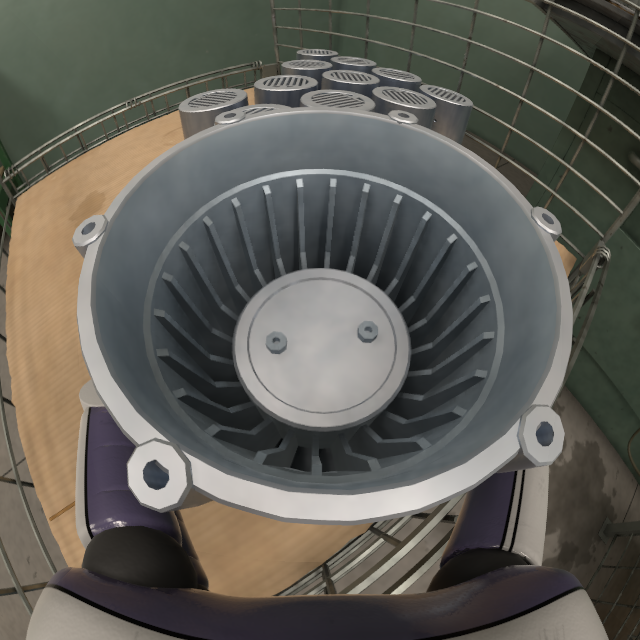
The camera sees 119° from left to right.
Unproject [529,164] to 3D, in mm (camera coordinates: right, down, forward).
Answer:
(1153, -856, 1273)

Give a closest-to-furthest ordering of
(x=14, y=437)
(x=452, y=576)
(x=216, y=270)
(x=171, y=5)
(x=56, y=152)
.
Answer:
(x=452, y=576), (x=216, y=270), (x=14, y=437), (x=171, y=5), (x=56, y=152)

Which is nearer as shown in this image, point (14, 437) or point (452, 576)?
point (452, 576)

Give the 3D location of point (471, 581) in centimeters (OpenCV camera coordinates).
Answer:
(2.2, 3.9, 3.0)

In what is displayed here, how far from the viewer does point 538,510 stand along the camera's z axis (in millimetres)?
45

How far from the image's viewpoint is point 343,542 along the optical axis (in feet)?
0.572

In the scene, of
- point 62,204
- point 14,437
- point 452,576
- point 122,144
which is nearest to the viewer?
point 452,576

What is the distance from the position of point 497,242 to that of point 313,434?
67 mm

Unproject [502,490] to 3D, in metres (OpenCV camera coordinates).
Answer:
(0.040, 0.037, 0.052)

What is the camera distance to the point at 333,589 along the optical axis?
0.445ft

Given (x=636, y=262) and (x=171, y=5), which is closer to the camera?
(x=636, y=262)

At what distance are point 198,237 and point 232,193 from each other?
15 millimetres

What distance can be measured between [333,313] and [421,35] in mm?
2123

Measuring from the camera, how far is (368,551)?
16.9 centimetres

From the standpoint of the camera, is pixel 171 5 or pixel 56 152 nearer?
pixel 171 5

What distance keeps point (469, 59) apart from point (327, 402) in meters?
1.976

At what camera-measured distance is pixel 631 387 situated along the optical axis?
452 mm

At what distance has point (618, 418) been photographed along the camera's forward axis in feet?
1.705

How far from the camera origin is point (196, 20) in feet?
3.395

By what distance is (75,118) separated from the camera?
103.2 cm

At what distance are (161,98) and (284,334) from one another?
2.004 meters

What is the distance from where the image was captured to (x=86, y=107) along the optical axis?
103.4 centimetres

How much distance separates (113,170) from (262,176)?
50.8 centimetres
